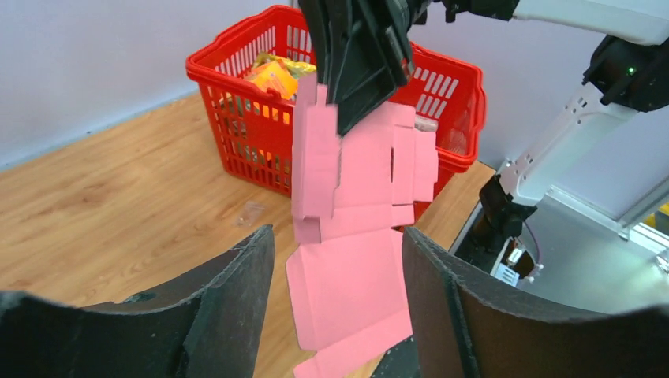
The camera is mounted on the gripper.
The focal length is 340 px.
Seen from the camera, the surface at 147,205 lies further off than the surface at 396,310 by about 299 millimeters.
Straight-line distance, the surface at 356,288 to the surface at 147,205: 481 millimeters.
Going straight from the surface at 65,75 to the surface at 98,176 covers 200 millimeters.
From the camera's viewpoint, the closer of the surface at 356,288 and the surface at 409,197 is the surface at 356,288.
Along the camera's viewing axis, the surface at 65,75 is 627 millimeters out.
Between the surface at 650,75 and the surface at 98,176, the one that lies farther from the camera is the surface at 98,176.
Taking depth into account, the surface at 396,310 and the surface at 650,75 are 384 millimeters apart.
